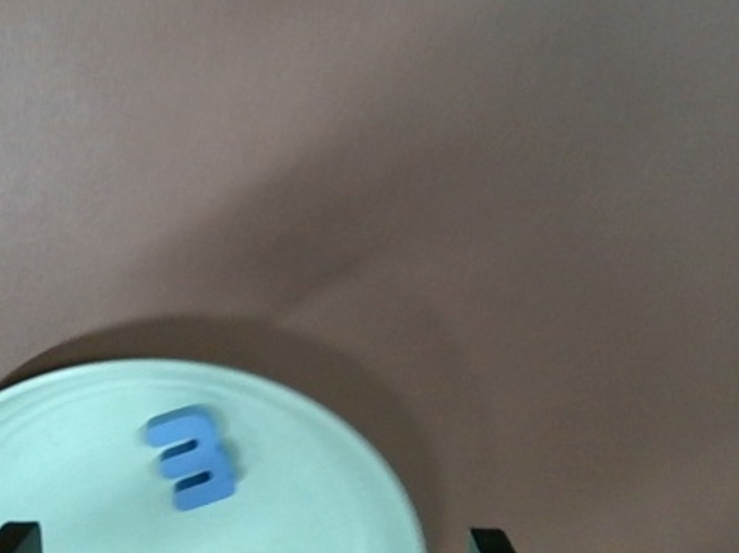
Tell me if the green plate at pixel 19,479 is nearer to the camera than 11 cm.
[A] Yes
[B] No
B
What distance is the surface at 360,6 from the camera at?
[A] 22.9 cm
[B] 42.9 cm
A
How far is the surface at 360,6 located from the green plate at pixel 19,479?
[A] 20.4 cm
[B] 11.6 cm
A
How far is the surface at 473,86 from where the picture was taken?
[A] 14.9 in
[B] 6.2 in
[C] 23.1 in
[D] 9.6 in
D
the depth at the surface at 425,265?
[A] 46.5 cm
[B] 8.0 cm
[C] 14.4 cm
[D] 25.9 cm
D
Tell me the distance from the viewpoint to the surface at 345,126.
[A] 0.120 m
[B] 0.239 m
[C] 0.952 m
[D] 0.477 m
B
